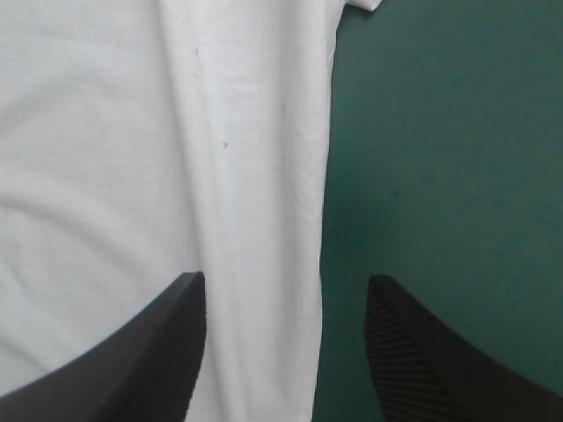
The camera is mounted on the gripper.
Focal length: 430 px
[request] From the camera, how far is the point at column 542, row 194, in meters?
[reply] 0.235
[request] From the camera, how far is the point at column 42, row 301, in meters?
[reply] 0.259
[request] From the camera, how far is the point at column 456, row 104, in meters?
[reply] 0.238
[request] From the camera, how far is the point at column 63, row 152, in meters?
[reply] 0.256
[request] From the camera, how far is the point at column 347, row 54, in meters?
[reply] 0.244
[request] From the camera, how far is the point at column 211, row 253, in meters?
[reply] 0.246
